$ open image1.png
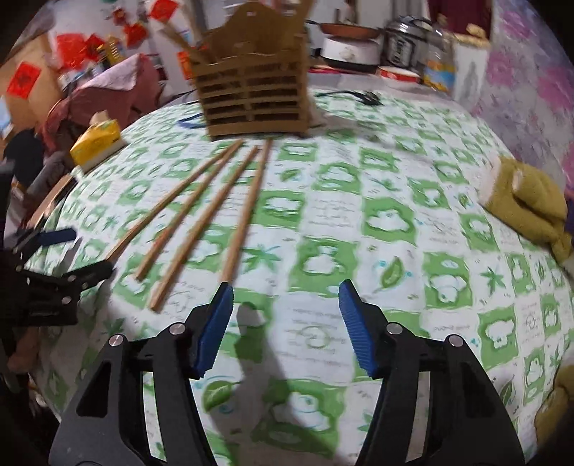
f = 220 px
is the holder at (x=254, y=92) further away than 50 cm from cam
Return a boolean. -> false
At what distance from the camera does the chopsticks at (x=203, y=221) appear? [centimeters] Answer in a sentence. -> Measured from the camera, the chopsticks at (x=203, y=221) are 17.6 cm away.
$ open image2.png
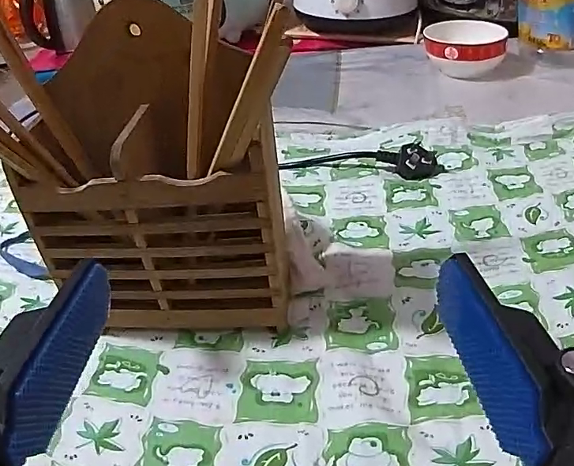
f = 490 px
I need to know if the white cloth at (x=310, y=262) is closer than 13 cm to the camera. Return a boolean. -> false
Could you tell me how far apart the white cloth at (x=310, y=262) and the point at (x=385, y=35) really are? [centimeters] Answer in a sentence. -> The vector from the white cloth at (x=310, y=262) to the point at (x=385, y=35) has a length of 57.0 cm.
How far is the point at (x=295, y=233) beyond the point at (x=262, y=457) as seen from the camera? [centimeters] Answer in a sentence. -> Compared with the point at (x=262, y=457), the point at (x=295, y=233) is farther from the lens by 10.8 cm.
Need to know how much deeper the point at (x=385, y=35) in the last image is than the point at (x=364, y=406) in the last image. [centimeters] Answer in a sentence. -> Measured from the camera, the point at (x=385, y=35) in the last image sits behind the point at (x=364, y=406) in the last image by 51.7 cm.
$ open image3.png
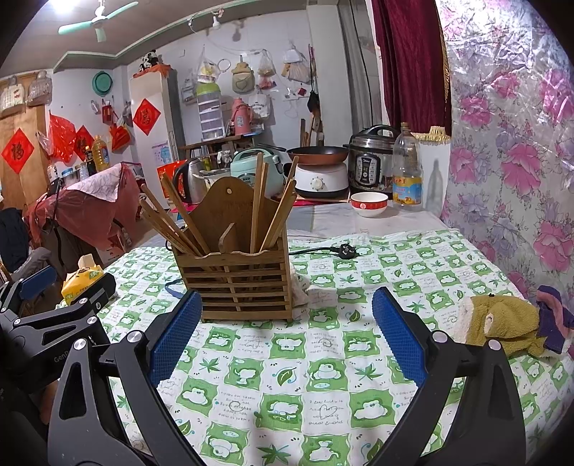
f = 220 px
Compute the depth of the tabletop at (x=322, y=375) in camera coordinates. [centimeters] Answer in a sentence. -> The z-distance from the camera to the tabletop at (x=322, y=375) is 20.0 cm.
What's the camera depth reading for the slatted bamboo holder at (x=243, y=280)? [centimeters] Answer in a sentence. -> In this image, the depth of the slatted bamboo holder at (x=243, y=280) is roughly 27.3 cm.
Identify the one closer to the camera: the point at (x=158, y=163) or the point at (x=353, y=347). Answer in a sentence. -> Between the point at (x=158, y=163) and the point at (x=353, y=347), the one more in the foreground is the point at (x=353, y=347).
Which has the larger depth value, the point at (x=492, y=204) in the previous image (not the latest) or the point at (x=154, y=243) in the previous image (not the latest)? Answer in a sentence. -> Measured from the camera, the farther of the point at (x=492, y=204) in the previous image (not the latest) and the point at (x=154, y=243) in the previous image (not the latest) is the point at (x=492, y=204) in the previous image (not the latest).
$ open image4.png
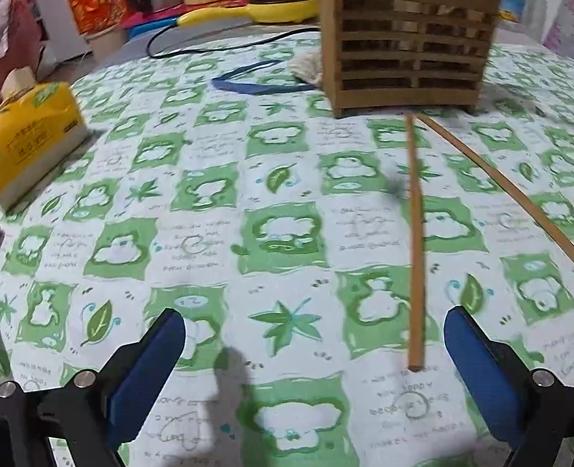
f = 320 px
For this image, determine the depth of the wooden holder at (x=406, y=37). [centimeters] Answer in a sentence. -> The range from the camera to the wooden holder at (x=406, y=37) is 19.9 cm.
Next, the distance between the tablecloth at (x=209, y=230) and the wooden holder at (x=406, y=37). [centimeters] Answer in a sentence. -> The direct distance between the tablecloth at (x=209, y=230) and the wooden holder at (x=406, y=37) works out to 19.8 cm.
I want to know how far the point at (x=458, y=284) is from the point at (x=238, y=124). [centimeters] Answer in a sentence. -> Measured point to point, the point at (x=458, y=284) and the point at (x=238, y=124) are 19.7 cm apart.
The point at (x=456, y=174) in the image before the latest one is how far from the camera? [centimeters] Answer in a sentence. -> The picture puts the point at (x=456, y=174) in the image before the latest one at a depth of 48.6 cm.
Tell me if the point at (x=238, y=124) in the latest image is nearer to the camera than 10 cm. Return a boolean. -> false
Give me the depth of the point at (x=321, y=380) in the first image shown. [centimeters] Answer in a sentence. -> The distance from the camera to the point at (x=321, y=380) in the first image shown comes out to 9.5 cm.
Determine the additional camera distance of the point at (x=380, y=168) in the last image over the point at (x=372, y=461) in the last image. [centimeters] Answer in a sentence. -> Along the viewing axis, the point at (x=380, y=168) in the last image lies beyond the point at (x=372, y=461) in the last image by 10.7 cm.
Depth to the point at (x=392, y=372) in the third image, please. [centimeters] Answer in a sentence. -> Seen from the camera, the point at (x=392, y=372) in the third image lies at a depth of 18.4 cm.
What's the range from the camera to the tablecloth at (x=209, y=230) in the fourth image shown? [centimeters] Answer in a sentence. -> The depth of the tablecloth at (x=209, y=230) in the fourth image shown is 17.8 cm.
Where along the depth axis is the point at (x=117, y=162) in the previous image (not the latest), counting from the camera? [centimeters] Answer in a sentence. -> As far as I can tell, the point at (x=117, y=162) in the previous image (not the latest) is 222.0 cm from the camera.
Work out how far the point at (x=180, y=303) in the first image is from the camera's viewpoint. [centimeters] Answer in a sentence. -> The z-distance from the camera to the point at (x=180, y=303) in the first image is 13.1 cm.
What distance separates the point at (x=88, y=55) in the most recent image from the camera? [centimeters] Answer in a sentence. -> The depth of the point at (x=88, y=55) in the most recent image is 181.0 cm.
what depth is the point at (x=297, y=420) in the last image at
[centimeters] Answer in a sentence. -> The picture puts the point at (x=297, y=420) in the last image at a depth of 11.2 cm.
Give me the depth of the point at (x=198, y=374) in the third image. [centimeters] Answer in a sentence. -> From the lens, the point at (x=198, y=374) in the third image is about 20.9 cm away.
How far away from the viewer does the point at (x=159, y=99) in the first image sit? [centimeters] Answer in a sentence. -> The point at (x=159, y=99) in the first image appears at a camera distance of 195.7 cm.
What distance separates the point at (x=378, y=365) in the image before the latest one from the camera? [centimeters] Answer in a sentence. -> Seen from the camera, the point at (x=378, y=365) in the image before the latest one lies at a depth of 19.8 cm.
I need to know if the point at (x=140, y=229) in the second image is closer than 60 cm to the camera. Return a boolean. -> true
